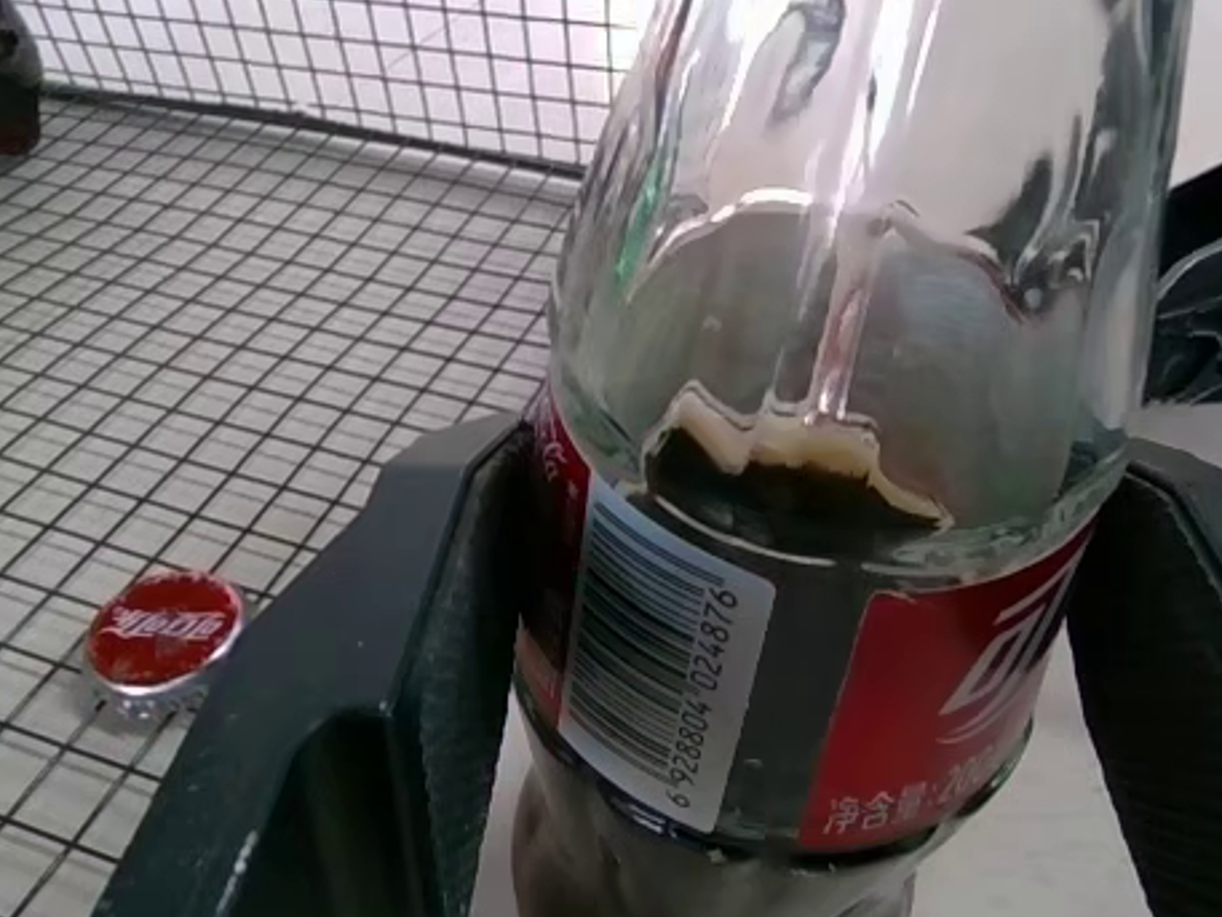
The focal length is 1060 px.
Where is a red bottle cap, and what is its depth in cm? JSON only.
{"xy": [161, 629], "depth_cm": 18.0}
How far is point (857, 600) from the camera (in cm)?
6.8
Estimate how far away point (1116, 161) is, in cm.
7.0
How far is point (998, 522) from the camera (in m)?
0.07
